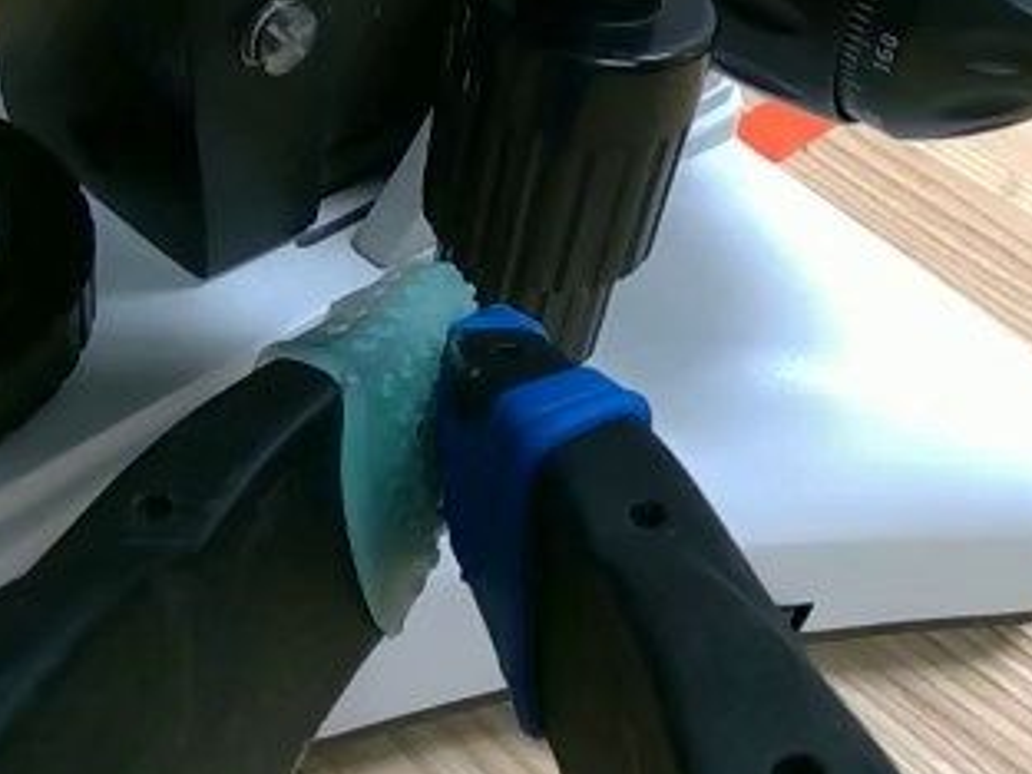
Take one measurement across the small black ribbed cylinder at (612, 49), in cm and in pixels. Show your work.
Actual size ≈ 2.5 cm
Opposite edges: (467, 3), (706, 79)
Size in pixels = √((706 − 467)² + (79 − 3)²) = 251 px
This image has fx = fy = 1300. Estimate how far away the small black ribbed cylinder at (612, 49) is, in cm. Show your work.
Distance = focal length × actual size / size in pixels = 1300 × 2.5 / 251 = 12.9 cm
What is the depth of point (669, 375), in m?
0.208
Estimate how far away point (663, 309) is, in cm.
21.5
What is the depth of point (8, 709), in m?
0.069
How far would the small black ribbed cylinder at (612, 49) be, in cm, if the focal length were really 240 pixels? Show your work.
Distance = focal length × actual size / size in pixels = 240 × 2.5 / 251 = 2.4 cm
